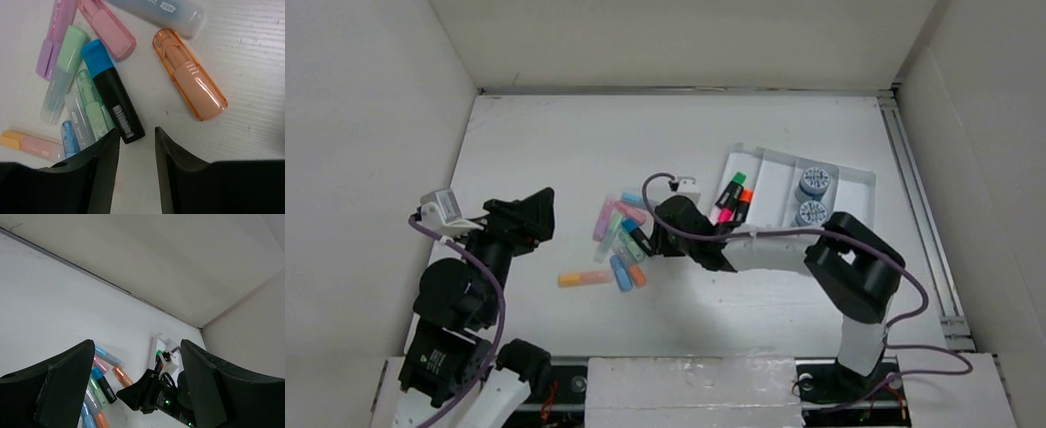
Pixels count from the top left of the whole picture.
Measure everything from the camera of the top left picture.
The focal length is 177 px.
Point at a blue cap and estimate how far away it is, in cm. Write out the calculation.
Position in the image: (97, 58)
Edges: (88, 43), (102, 71)
Size in pixels = √((102 - 88)² + (71 - 43)²) = 31 px
Actual size ≈ 3.1 cm
Depth = focal length · actual size / size in pixels = 177 · 3.1 / 31 = 17.7 cm
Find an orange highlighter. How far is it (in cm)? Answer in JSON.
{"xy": [189, 74], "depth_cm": 13.9}
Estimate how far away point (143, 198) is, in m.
0.18
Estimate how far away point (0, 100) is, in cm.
25.8
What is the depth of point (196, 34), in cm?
14.5
